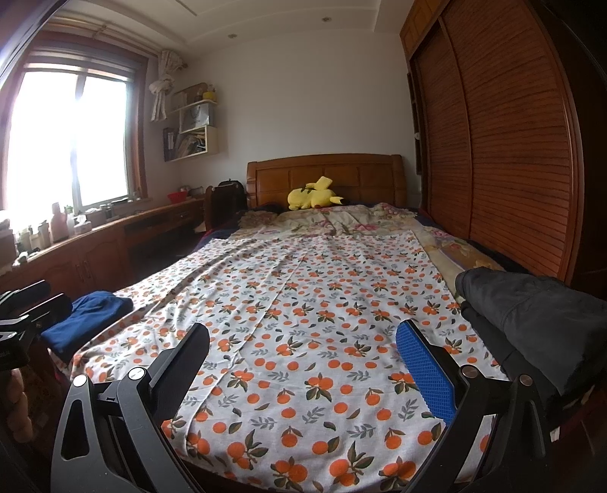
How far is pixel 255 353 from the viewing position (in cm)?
43.5

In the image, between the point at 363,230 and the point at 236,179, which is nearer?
the point at 363,230

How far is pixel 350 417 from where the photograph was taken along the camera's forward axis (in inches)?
10.73

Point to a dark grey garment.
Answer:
(531, 314)

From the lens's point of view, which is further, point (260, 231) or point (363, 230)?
point (260, 231)

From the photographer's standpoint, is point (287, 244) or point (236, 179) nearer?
point (287, 244)

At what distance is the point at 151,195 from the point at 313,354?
2.236m

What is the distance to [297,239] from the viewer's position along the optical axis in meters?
1.266

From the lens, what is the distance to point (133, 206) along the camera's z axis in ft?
5.325

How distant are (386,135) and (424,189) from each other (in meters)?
0.708

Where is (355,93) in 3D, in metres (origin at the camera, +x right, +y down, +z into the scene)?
(0.486, -1.587, 1.794)

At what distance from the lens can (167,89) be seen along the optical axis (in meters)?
1.552

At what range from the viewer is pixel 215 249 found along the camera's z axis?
4.121 feet

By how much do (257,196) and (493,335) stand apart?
7.005ft

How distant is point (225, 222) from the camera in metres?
1.729

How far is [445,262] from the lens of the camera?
701mm

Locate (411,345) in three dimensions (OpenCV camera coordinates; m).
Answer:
(0.050, 0.041, 0.095)

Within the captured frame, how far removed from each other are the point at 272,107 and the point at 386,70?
122.5 centimetres
